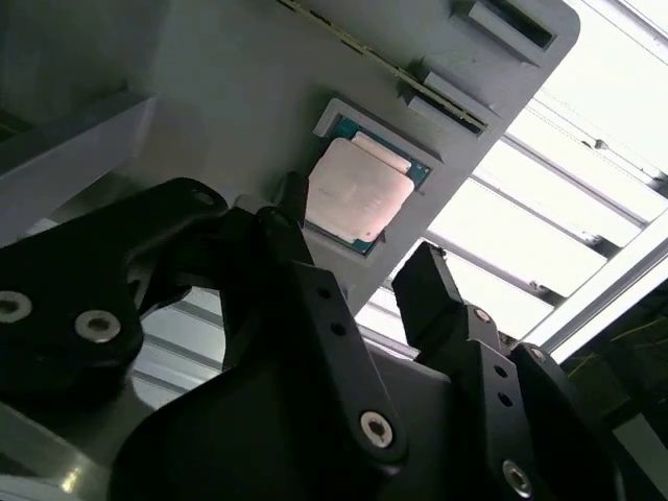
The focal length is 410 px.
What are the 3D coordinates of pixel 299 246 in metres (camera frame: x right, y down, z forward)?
(-0.008, 0.000, 0.105)

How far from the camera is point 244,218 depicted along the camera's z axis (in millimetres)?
115

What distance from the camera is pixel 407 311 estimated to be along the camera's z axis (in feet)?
0.458

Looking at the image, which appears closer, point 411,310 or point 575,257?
point 411,310

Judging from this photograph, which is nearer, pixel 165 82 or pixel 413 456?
pixel 413 456

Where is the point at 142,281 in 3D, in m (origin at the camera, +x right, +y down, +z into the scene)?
(-0.040, 0.007, 0.087)

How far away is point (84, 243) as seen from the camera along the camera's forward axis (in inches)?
2.92

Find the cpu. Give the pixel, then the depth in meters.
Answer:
[359,191], 0.187 meters

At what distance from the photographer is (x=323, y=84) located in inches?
6.96

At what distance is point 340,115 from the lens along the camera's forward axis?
0.174 meters

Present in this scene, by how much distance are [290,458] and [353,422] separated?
1.1 centimetres

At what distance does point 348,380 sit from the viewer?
6.7 centimetres

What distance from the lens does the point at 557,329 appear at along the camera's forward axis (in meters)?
0.251

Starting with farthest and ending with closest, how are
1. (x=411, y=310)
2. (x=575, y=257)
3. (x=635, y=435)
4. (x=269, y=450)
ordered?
(x=635, y=435) → (x=575, y=257) → (x=411, y=310) → (x=269, y=450)

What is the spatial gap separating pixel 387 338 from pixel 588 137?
15.6 centimetres

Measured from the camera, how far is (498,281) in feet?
0.771

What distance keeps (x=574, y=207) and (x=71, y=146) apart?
0.733 feet

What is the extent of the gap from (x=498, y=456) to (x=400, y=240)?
15.4cm
